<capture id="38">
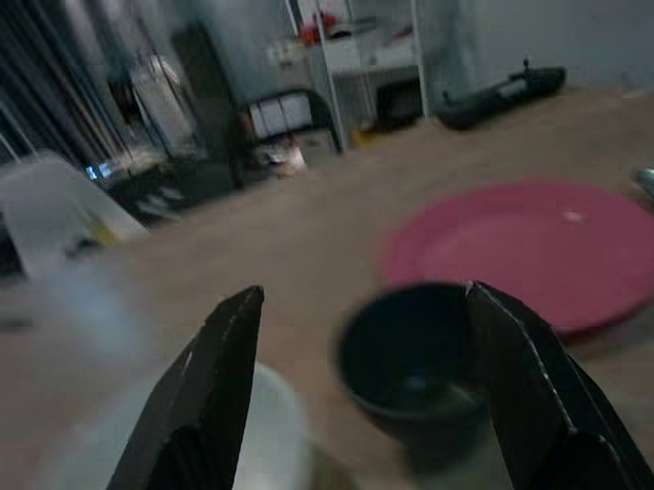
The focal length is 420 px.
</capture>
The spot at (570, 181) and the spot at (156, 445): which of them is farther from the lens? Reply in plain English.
Comparing the spot at (570, 181) with the spot at (156, 445), the object at greater depth is the spot at (570, 181).
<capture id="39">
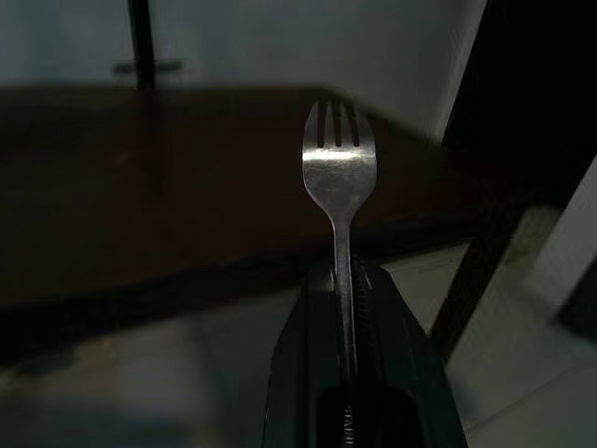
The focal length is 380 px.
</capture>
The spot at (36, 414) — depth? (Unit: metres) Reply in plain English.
From the viewpoint of this photo, the spot at (36, 414) is 0.827 m away.
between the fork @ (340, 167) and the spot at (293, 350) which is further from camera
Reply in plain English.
Between the fork @ (340, 167) and the spot at (293, 350), the object deeper in the scene is the fork @ (340, 167).
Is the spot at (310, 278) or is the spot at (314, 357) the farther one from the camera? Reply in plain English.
Comparing the spot at (314, 357) and the spot at (310, 278), the more distant object is the spot at (310, 278).
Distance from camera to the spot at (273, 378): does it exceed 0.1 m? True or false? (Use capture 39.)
False
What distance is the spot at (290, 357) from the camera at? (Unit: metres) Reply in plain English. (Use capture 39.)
Looking through the camera, the spot at (290, 357) is about 0.072 m away.
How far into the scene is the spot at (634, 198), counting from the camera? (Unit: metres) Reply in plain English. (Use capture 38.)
The distance between the lens and the spot at (634, 198) is 0.384 m.
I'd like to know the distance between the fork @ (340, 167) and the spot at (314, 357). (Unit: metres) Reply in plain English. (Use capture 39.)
The fork @ (340, 167) and the spot at (314, 357) sit about 0.066 m from each other.
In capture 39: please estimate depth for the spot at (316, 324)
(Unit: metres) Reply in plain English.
Judging by eye, the spot at (316, 324) is 0.077 m from the camera.
